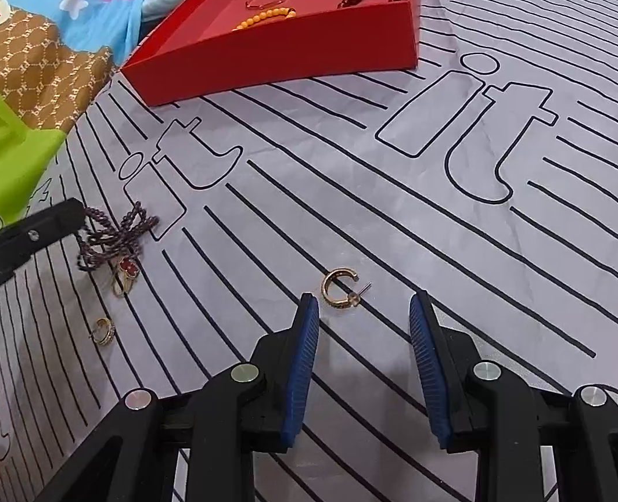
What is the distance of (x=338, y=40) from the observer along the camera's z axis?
7.72 inches

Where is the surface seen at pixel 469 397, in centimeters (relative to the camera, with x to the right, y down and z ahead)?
(3.5, 3.4, 7.1)

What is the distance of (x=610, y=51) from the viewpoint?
16.0cm

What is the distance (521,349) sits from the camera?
11.8cm

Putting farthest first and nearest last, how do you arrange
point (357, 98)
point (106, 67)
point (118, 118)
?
point (106, 67) → point (118, 118) → point (357, 98)

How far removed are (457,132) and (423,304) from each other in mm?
110

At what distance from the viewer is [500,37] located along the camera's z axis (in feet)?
0.645

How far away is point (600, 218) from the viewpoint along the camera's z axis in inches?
4.90

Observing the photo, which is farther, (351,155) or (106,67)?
(106,67)

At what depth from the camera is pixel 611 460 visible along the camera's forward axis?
42 mm

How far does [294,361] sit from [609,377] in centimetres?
12.1

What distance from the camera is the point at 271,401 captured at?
3.07 inches

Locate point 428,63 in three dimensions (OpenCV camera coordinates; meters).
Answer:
(0.076, -0.123, 0.204)

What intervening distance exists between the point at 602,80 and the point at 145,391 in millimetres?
275

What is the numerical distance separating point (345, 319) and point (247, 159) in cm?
11.6

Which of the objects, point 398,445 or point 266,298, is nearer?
point 398,445

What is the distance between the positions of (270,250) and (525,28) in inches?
9.57

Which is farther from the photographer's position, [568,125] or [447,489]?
[568,125]

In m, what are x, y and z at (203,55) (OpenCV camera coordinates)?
(-0.081, -0.138, 0.225)

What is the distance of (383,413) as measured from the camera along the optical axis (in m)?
0.127

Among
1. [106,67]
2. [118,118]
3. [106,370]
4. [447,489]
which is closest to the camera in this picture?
[447,489]

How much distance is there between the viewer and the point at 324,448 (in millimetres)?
128

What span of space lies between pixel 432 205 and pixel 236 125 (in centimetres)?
14.4
